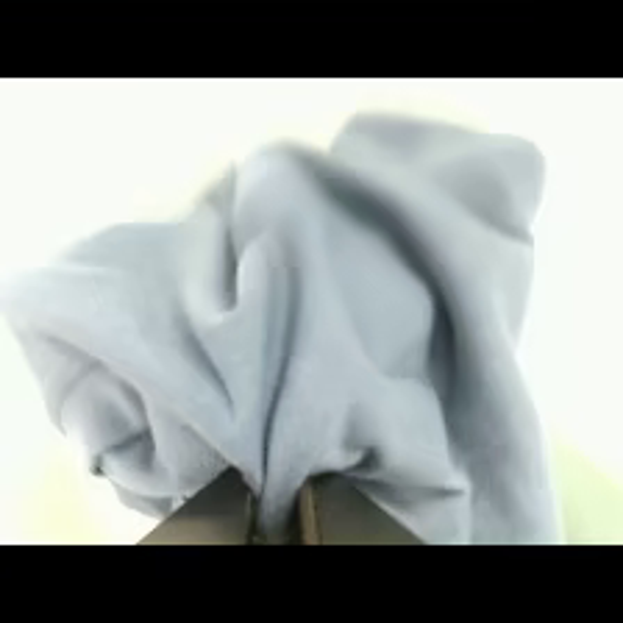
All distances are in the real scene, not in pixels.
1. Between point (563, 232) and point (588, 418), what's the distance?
8.7 centimetres
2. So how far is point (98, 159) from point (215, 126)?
6.8 centimetres
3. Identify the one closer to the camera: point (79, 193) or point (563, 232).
Point (563, 232)
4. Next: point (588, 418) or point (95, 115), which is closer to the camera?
Point (588, 418)
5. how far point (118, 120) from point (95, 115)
1.3 centimetres
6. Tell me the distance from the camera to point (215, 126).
32.5 centimetres
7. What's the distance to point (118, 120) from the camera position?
33.8 centimetres
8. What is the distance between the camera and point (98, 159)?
34.3 centimetres
